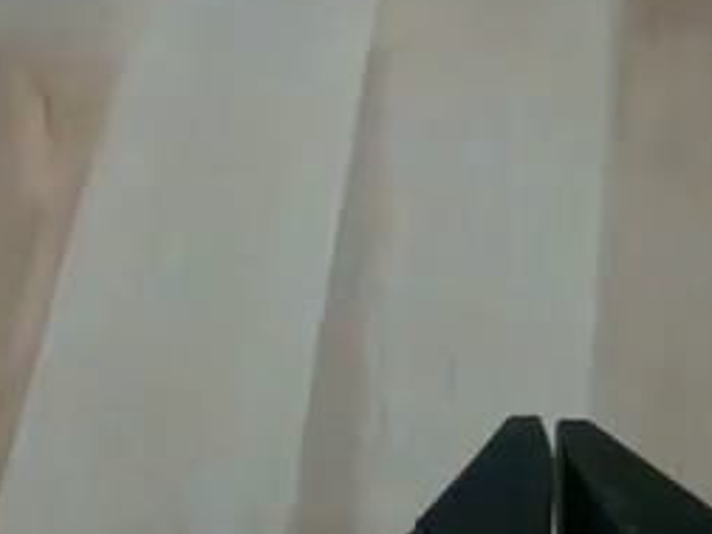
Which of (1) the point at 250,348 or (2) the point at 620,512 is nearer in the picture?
(2) the point at 620,512

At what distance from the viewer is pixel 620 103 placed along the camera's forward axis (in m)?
0.192

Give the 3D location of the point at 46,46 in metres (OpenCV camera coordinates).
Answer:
(-0.058, -0.042, 0.183)

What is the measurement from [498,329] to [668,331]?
0.112ft

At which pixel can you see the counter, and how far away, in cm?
(125, 204), 17.0 cm

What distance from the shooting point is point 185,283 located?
164 millimetres

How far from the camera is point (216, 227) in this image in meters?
0.170

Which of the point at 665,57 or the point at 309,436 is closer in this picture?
the point at 309,436

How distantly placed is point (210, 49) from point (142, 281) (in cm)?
5.1

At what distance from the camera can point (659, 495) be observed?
7.8cm

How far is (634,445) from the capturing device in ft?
0.521

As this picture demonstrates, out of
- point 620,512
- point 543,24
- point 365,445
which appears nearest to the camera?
point 620,512

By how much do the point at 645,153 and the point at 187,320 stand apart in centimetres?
9.8

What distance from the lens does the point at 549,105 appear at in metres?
0.188

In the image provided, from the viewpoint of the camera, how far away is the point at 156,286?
0.164 meters

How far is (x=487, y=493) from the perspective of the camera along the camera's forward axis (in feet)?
0.263

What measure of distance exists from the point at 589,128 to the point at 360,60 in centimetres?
4.9

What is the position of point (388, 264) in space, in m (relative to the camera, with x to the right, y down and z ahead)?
(0.007, 0.000, 0.169)
